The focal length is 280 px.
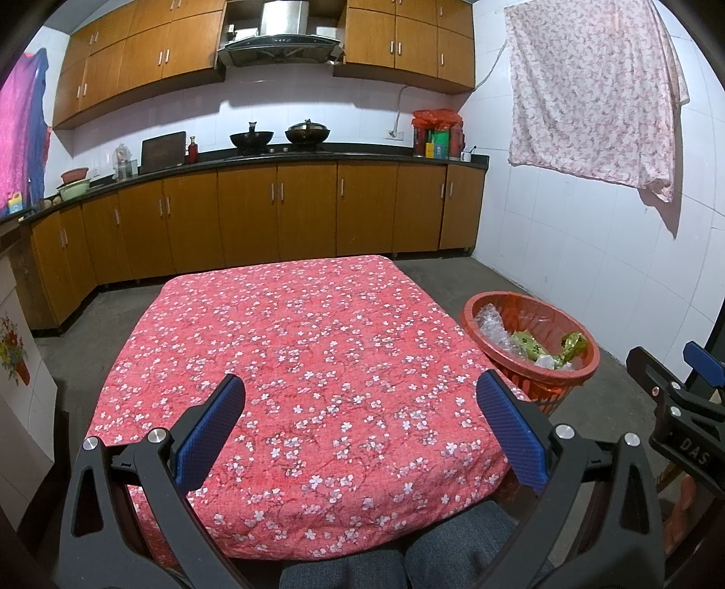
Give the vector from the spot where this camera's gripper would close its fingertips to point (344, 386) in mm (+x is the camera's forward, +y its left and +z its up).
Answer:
(180, 20, -70)

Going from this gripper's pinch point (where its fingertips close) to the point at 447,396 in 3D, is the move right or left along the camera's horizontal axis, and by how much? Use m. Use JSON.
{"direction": "right", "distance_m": 0.098}

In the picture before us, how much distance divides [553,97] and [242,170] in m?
1.997

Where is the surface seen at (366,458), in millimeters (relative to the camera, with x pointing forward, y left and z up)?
(226, -4, -151)

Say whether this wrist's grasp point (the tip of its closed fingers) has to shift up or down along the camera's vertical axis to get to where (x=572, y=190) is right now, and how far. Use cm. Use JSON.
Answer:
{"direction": "up", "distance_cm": 63.1}

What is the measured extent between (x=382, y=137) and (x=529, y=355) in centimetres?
220.8

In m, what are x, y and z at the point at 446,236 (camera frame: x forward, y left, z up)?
(2.063, -0.653, 0.451)

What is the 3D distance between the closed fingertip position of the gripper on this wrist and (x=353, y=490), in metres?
0.150

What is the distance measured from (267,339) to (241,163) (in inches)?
58.65

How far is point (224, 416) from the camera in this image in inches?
3.42

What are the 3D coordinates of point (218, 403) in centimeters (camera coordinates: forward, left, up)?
(8.4, 5.1, -3.8)

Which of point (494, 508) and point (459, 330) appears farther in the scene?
point (459, 330)

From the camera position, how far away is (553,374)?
1.003ft

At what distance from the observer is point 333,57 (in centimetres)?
155.2

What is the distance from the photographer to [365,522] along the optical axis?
18.9 centimetres

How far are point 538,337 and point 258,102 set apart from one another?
231.5cm

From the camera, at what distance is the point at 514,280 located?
1774mm

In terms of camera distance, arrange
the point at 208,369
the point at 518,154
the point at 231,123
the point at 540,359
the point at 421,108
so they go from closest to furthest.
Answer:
the point at 208,369
the point at 540,359
the point at 518,154
the point at 231,123
the point at 421,108

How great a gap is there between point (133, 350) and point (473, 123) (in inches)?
99.65

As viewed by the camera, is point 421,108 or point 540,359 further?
point 421,108

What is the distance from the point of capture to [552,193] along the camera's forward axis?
132.7 centimetres

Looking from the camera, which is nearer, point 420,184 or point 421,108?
point 420,184

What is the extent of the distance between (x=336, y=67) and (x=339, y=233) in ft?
4.397

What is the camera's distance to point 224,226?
158.2cm

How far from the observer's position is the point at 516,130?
4.776 ft

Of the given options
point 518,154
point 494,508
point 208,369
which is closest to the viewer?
point 494,508

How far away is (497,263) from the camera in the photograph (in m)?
1.933
